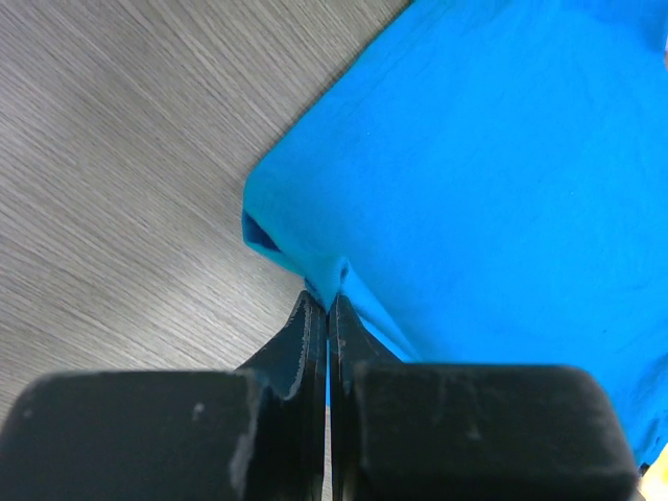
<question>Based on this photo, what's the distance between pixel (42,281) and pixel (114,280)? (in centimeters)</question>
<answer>That's roughly 3.3 centimeters.</answer>
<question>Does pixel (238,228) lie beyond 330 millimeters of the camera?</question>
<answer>No</answer>
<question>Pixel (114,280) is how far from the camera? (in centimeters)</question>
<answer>It's roughly 22.3 centimeters from the lens.</answer>
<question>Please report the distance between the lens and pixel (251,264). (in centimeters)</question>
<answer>I'd say 25.0 centimeters.</answer>
